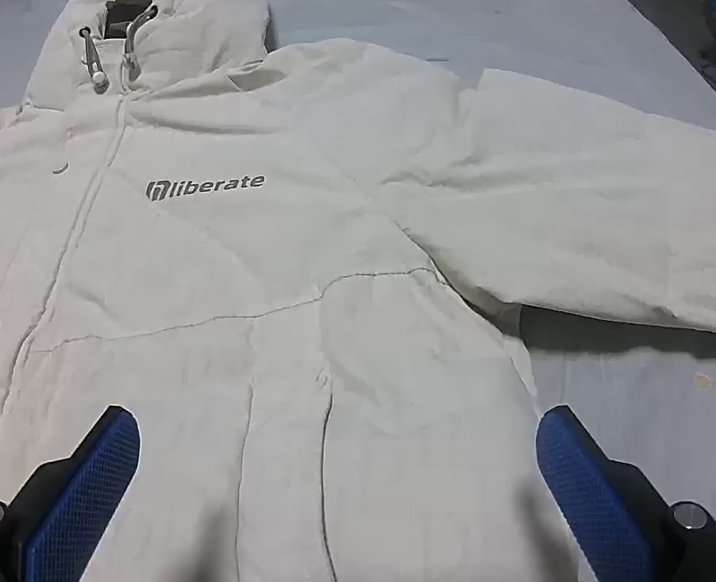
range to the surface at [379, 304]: 22.3 cm
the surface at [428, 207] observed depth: 25.4 cm
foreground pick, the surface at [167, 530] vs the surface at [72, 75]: The surface at [167, 530]
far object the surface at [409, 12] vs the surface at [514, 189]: The surface at [409, 12]
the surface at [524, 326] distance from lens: 23.8 cm
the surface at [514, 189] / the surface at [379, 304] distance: 10.5 cm
